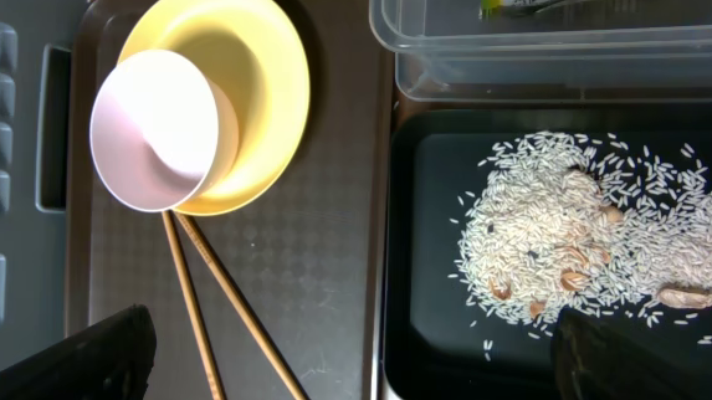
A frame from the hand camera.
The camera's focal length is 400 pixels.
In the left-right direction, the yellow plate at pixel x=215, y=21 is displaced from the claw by 4.4 in to the left.
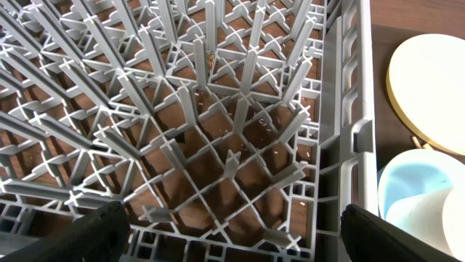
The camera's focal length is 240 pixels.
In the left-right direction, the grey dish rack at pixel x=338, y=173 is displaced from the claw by 3.9 in to the right.
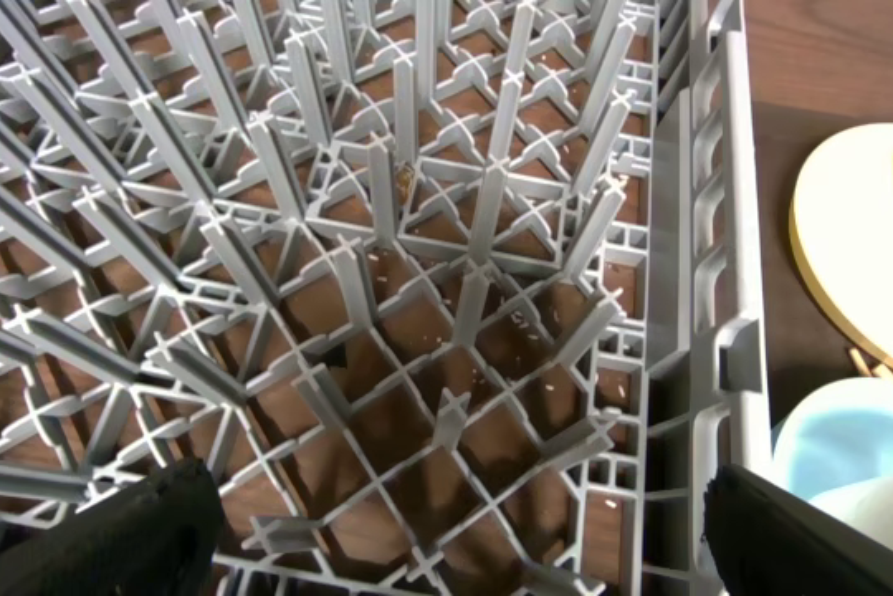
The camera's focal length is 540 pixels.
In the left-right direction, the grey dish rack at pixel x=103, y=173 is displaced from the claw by 7.7 in to the left.
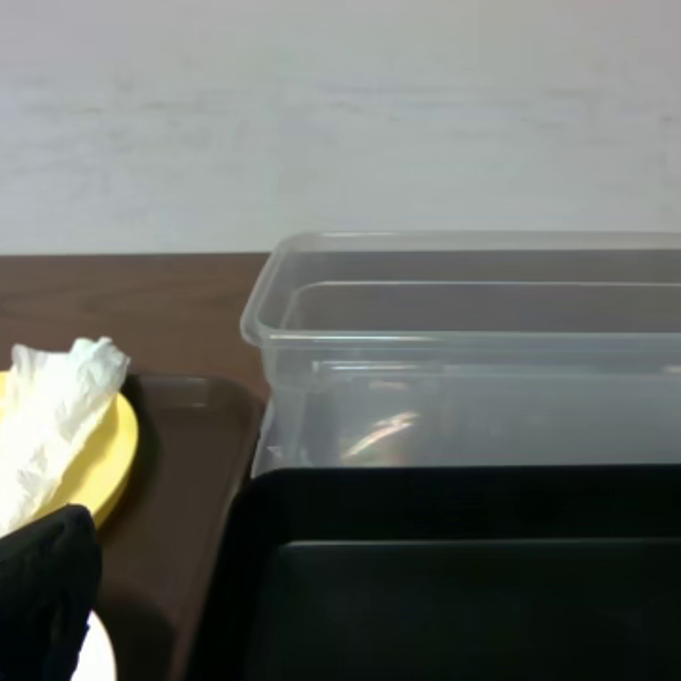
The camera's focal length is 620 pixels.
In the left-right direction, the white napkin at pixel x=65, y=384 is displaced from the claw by 7.5 in to the left.
